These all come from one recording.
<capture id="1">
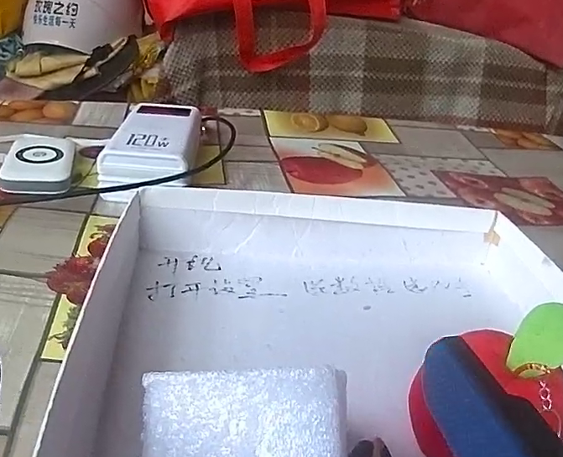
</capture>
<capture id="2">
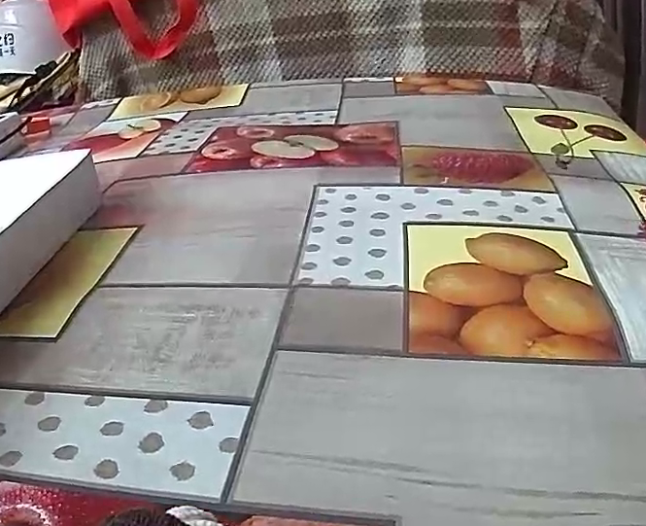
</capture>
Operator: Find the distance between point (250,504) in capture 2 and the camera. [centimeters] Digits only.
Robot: 17.7
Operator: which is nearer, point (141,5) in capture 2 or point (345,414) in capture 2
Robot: point (345,414) in capture 2
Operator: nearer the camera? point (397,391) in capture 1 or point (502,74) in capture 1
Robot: point (397,391) in capture 1
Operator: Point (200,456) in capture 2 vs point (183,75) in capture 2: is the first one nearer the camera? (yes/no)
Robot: yes
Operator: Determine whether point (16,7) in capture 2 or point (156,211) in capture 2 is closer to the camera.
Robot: point (156,211) in capture 2
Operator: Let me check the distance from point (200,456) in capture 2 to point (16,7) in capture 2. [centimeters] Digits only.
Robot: 98.5
